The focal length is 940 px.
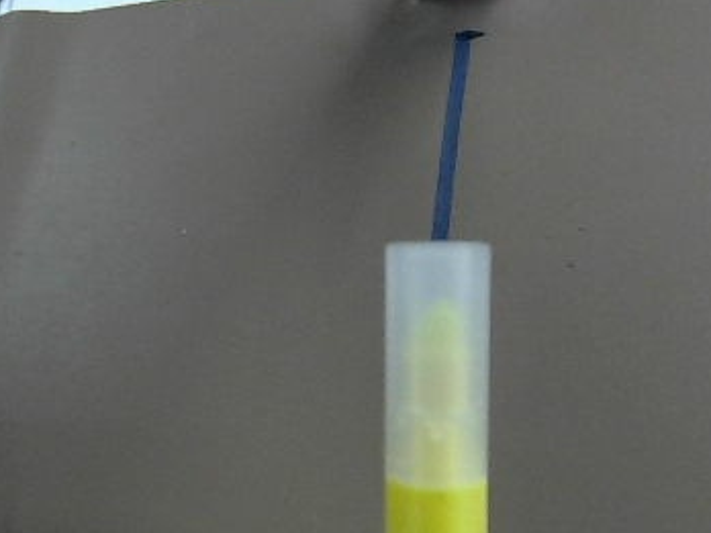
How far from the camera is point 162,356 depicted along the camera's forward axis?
0.57 meters

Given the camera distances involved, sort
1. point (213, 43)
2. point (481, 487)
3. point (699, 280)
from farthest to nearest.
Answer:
point (213, 43) > point (699, 280) > point (481, 487)

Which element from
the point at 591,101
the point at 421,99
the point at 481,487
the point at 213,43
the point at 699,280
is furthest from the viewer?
the point at 213,43

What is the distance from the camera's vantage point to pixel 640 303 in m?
0.48

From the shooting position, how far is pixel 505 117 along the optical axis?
55.6cm

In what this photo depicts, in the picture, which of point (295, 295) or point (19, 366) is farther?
point (19, 366)

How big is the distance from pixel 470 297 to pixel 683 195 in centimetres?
41.1

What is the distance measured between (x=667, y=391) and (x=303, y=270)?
0.22 m

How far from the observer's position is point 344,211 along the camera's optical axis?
568 mm

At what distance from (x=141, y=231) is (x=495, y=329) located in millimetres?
248

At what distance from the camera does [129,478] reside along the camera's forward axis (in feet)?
1.78

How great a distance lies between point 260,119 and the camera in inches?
24.39

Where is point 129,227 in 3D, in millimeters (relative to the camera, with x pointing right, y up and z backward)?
(-148, 25, -621)

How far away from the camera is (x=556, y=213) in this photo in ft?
1.70

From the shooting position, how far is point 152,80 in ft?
2.19

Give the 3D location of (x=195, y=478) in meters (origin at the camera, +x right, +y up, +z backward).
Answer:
(-0.091, -0.120, -0.528)

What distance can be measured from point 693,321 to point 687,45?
0.16 m

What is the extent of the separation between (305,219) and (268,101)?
0.10 meters

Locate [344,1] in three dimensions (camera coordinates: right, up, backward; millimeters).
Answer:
(-7, 174, -635)

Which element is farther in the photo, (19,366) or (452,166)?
(19,366)

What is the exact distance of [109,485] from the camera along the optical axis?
546 millimetres

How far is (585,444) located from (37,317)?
361 mm

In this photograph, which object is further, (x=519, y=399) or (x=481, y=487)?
(x=519, y=399)
